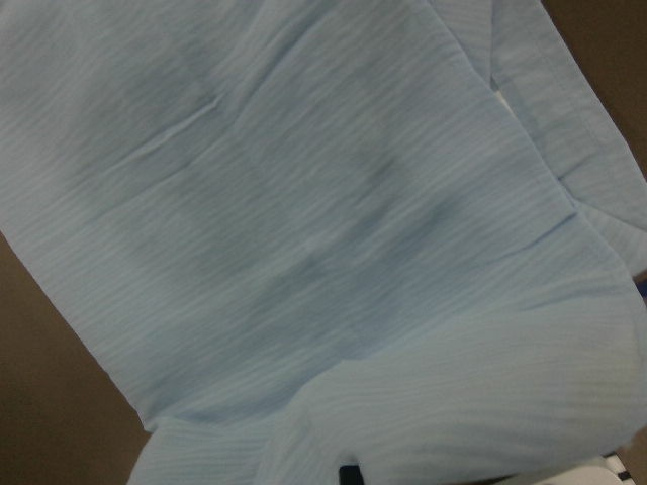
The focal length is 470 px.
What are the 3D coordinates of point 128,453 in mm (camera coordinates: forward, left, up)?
(385, 162, -175)

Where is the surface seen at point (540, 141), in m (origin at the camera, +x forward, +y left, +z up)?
(0.268, -0.124, 0.057)

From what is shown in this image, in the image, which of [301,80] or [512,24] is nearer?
[512,24]

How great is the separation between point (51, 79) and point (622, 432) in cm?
39.4

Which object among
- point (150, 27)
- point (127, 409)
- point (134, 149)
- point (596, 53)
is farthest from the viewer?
point (127, 409)

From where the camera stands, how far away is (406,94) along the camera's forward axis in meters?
0.278

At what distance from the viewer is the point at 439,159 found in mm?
282

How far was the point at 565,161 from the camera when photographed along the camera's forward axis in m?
0.267

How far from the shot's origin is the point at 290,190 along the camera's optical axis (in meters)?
0.305

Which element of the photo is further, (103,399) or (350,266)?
(103,399)

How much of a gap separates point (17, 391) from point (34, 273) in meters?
0.112

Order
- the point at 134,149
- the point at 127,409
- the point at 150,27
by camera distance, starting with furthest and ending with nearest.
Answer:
the point at 127,409, the point at 134,149, the point at 150,27

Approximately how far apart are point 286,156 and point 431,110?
9.3cm

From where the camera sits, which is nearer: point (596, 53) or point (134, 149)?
point (596, 53)

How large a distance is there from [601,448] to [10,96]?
1.365 feet

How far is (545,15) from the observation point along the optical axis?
255mm

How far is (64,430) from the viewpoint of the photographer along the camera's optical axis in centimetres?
39.4

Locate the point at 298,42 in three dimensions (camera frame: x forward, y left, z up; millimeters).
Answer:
(284, 16, 120)

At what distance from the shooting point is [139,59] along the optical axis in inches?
12.18

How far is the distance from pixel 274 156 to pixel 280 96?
0.122 ft

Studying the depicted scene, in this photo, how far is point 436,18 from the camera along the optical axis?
10.49 inches

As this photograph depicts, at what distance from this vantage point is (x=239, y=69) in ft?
0.967

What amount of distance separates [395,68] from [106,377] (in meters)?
0.317
